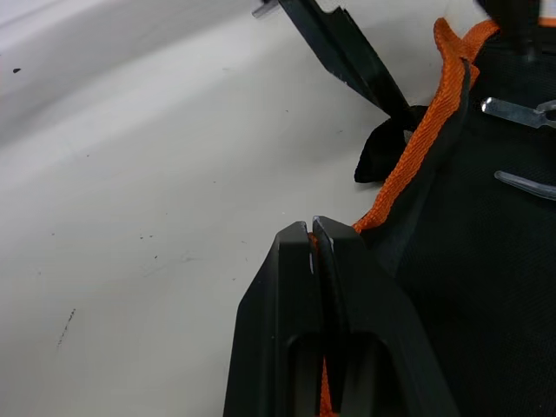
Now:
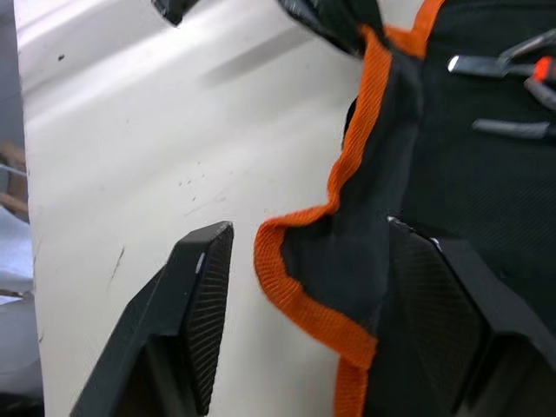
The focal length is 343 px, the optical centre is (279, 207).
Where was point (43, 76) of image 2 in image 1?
out of view
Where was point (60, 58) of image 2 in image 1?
[16, 73]
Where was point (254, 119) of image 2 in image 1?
[225, 167]
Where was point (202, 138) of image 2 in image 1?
[169, 184]
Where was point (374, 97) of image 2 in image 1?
moved
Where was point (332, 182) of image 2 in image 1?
moved
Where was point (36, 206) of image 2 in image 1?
out of view
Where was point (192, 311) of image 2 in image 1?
on the gripper
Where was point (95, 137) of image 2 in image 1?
[49, 172]
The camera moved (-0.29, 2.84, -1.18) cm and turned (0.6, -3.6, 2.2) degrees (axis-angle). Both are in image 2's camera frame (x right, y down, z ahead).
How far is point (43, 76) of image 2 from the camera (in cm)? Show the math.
Match in image 1: out of view, so can't triangulate
Depth by eye ~ 23.3 cm
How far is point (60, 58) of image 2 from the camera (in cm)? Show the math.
Match in image 1: (16, 73)
Lens distortion: small
With the camera's turn undone = (16, 73) rotated by (-0.6, 3.6, -2.2) degrees = (45, 92)
Disparity in y = 92 - 58 = 34 px
Pixels from centre = 92 - 207 = -115 px
Depth = (focal length * move down - pixels from centre * move ahead) / disparity = (343 * 2.84 - (-115) * (-1.18)) / 34 = (974.12 - 135.7) / 34 = 838.42 / 34 = 24.7 cm
